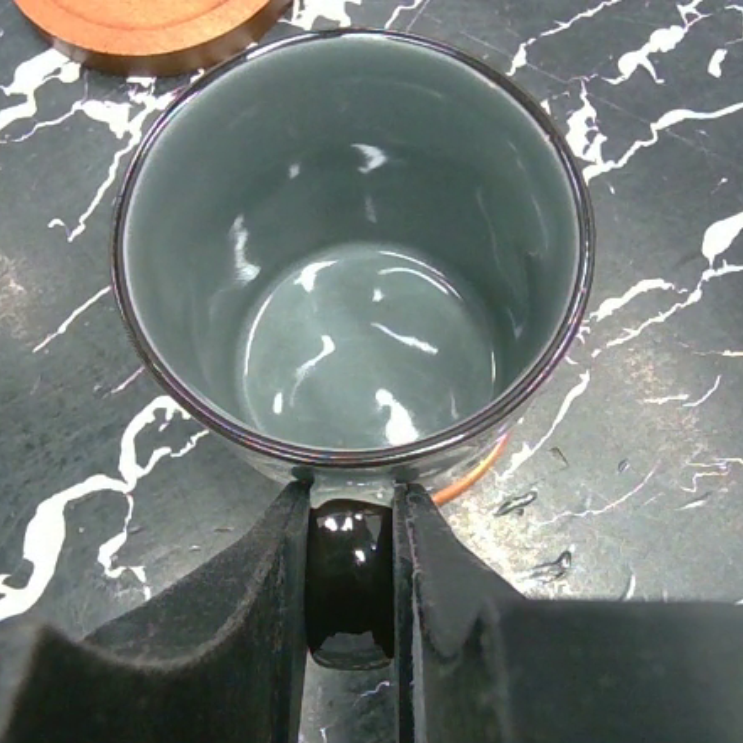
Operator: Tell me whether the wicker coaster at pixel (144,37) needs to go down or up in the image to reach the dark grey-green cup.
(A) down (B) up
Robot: A
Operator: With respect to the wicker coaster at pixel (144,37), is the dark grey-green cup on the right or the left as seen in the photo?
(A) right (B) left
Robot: A
